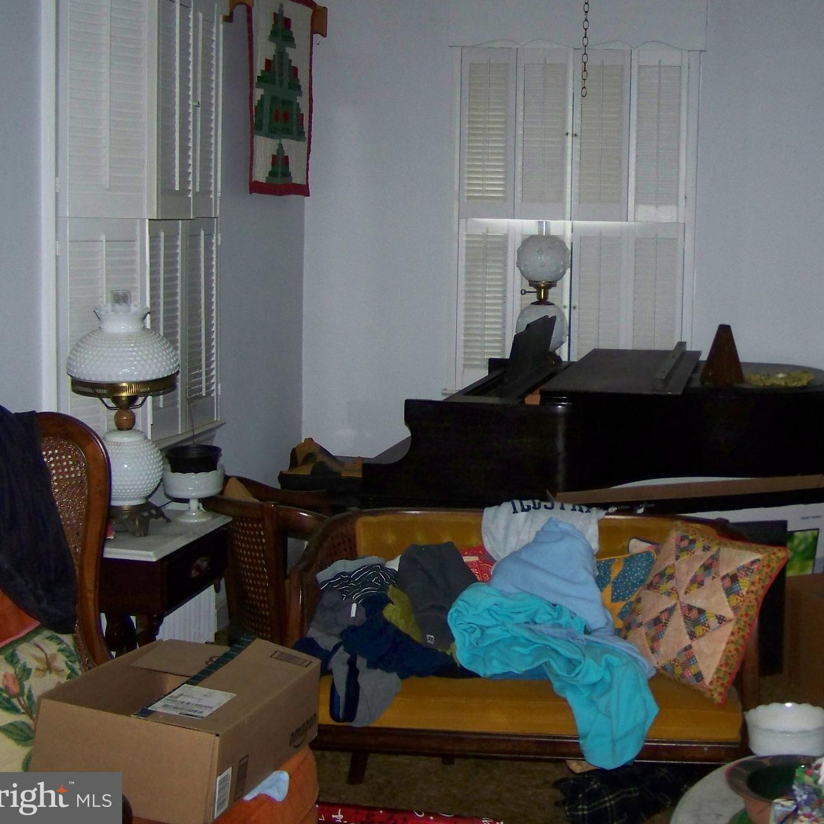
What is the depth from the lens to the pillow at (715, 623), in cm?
334.0
